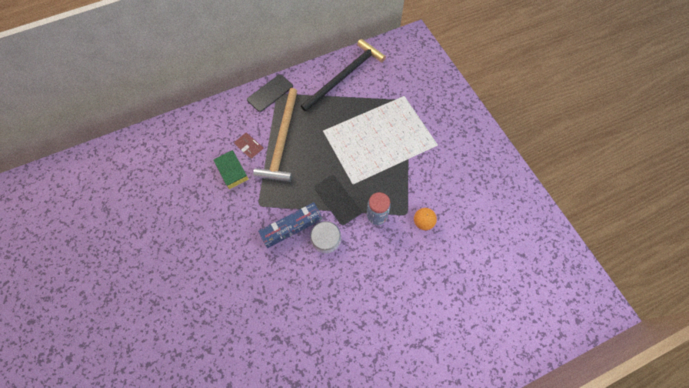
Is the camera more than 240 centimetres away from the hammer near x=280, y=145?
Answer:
Nope
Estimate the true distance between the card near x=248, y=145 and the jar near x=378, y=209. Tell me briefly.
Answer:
Looks like 48.1 centimetres.
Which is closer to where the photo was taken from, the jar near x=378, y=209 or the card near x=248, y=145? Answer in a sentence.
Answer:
Pretty sure it's the jar.
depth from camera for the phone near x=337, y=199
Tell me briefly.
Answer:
Estimated at 117.3 centimetres.
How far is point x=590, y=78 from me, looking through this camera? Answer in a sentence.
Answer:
That's 211.7 centimetres.
